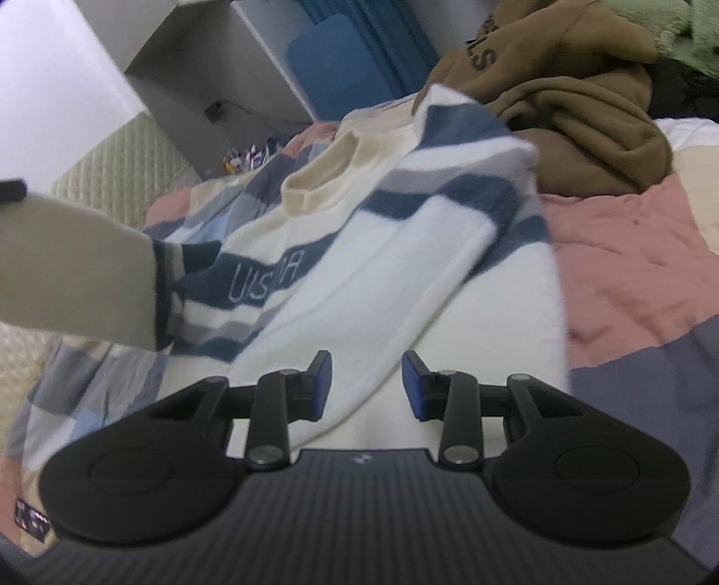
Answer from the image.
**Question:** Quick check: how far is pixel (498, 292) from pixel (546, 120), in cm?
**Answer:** 25.8 centimetres

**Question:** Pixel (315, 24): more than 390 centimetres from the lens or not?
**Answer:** no

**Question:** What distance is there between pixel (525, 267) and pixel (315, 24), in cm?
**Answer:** 231.1 centimetres

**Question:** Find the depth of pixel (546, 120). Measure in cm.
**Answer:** 32.1 centimetres

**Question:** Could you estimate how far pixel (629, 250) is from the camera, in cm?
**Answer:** 19.8 centimetres

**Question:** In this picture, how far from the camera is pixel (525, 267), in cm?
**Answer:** 21.0 centimetres

